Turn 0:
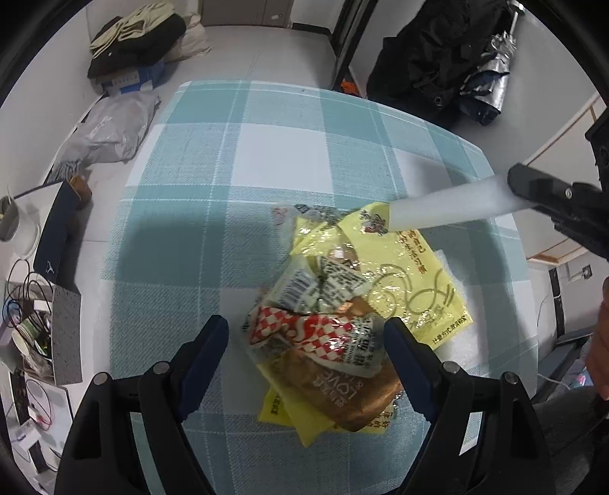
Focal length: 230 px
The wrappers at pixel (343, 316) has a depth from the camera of 11.0cm.
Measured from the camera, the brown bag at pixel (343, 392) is 9.9cm away.
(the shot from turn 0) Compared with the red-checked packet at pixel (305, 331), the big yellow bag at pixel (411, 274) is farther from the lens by 2.4cm.
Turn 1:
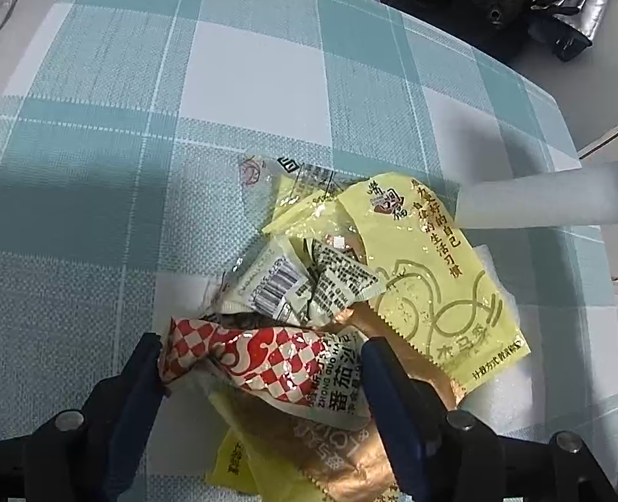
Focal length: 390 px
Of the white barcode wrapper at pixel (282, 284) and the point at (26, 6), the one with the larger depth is the point at (26, 6).
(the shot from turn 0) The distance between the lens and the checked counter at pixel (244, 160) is 15.7cm.
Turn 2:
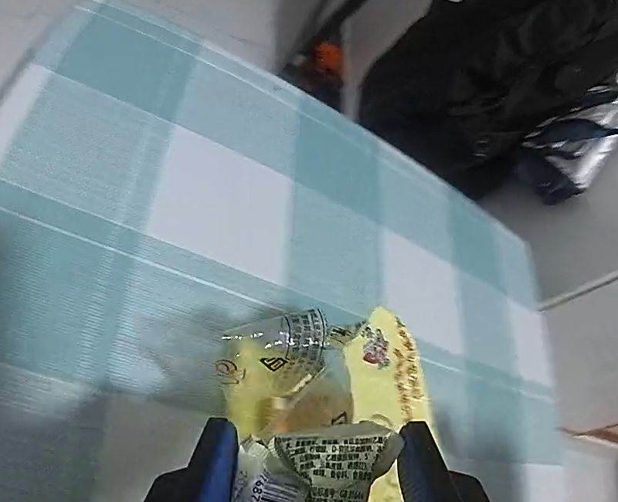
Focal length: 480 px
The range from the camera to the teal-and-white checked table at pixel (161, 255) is 19.2cm.
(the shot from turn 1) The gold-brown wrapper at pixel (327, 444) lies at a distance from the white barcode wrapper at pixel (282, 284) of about 5.4cm.
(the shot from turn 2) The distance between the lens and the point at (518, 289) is 38.7cm.
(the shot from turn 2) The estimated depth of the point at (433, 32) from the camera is 58.2cm.
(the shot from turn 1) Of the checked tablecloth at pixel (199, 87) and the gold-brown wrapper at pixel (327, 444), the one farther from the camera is the checked tablecloth.
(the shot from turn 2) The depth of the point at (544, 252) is 49.3cm.
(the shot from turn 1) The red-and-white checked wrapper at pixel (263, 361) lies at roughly 10.5cm from the camera.
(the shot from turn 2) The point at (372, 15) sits 110.1cm from the camera.
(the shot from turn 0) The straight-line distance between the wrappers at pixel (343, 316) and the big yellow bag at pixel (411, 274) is 5.4cm.
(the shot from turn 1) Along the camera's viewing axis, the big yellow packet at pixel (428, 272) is 15.6cm out.
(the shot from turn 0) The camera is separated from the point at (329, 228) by 13.9cm.
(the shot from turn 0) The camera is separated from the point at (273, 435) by 10.3cm.
